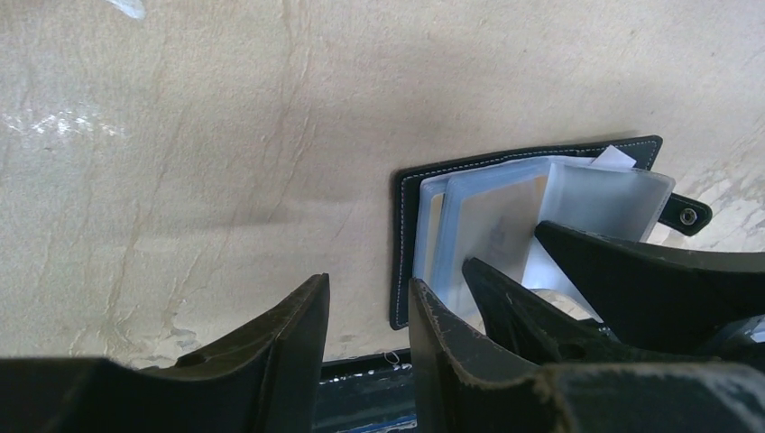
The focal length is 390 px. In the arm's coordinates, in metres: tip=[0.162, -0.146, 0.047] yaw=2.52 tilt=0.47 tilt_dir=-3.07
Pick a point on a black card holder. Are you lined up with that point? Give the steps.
Black card holder: at (686, 214)
Going straight down, the gripper lands at: (338, 228)
Gap right in the picture ≈ 0.199 m
Gap up in the picture ≈ -0.014 m (as if seen from straight overhead; perspective puts the point's pixel above the landing spot)
Picture right, in the arm's axes = (cos(yaw), sin(yaw)) = (cos(2.52), sin(2.52)) = (-0.813, 0.582)
Picture up, in the arm's axes = (-sin(yaw), cos(yaw)) = (-0.582, -0.813)
Move = gap right × picture right + gap up × picture up = 0.199 × (-0.813, 0.582) + (-0.014) × (-0.582, -0.813) = (-0.154, 0.127) m
Goal = tip + move = (0.162, -0.146) + (-0.154, 0.127) = (0.008, -0.019) m
Length of the move = √((-0.154)² + 0.127²) = 0.200 m
Lined up (within 0.02 m)? 0.200 ≥ 0.02, so no
